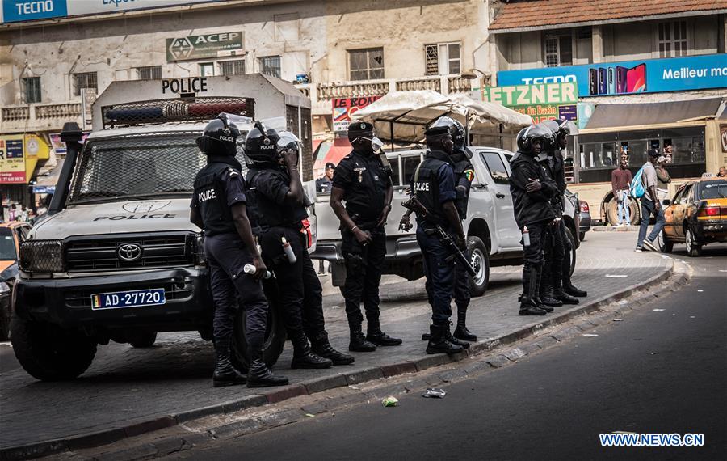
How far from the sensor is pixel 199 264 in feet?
27.0

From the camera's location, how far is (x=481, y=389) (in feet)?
25.7

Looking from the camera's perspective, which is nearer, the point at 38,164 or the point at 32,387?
the point at 32,387

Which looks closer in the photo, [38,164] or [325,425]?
[325,425]

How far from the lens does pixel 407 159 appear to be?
15.0 metres

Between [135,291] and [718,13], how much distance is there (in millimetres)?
34058

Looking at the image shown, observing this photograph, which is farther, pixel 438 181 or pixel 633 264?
pixel 633 264

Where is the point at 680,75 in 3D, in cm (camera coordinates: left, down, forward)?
(-1162, -567, 3822)

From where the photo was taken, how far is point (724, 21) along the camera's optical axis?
38250 millimetres

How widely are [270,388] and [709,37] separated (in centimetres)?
3523

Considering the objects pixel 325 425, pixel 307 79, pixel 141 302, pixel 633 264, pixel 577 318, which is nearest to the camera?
pixel 325 425

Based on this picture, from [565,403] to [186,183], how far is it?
13.0ft

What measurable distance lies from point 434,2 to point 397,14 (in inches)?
60.1

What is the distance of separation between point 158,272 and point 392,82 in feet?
105

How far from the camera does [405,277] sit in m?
13.8

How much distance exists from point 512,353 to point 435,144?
201 centimetres

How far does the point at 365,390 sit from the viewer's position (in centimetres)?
780

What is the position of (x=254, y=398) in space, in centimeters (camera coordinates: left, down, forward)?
(74, 114, 712)

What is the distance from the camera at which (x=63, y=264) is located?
8344 mm

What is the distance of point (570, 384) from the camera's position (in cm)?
781

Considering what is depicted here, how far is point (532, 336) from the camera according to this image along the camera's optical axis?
10320 mm

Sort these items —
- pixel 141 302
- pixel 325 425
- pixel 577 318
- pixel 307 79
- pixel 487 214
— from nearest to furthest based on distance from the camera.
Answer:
pixel 325 425 → pixel 141 302 → pixel 577 318 → pixel 487 214 → pixel 307 79

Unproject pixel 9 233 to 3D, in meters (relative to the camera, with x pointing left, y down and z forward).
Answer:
(5.00, 0.04, 14.72)
